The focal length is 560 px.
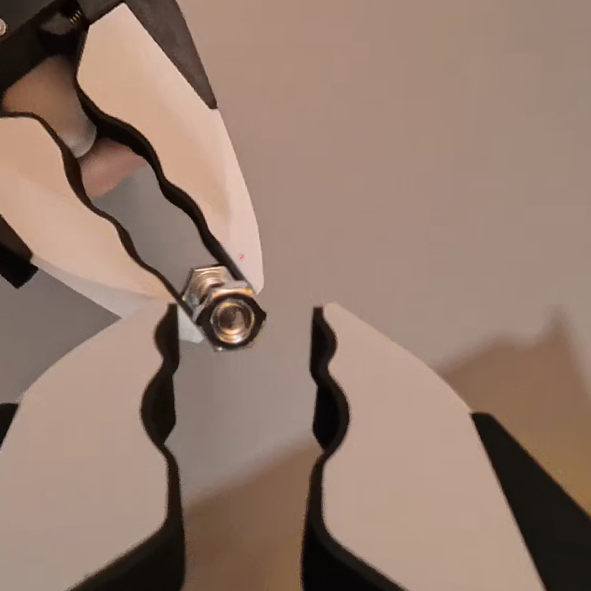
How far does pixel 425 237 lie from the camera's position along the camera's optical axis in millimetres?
339

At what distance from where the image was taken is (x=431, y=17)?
327mm

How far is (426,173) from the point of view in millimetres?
335

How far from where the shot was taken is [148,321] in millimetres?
116

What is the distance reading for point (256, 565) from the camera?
13.14 inches

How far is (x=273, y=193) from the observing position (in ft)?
1.036

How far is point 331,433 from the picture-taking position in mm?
100

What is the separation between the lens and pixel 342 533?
0.236 feet

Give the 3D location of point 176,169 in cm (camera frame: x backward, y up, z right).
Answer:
(-16.6, 3.7, -3.6)

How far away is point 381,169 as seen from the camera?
1.079ft
